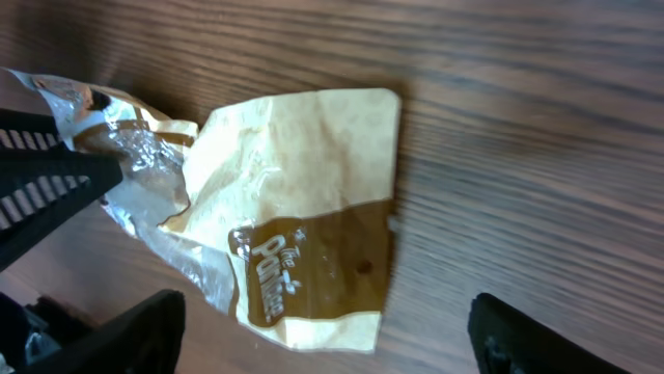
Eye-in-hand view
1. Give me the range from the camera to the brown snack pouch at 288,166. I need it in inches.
Approximately 5.2 inches.
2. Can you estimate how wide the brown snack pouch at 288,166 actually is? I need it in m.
Approximately 0.091 meters.
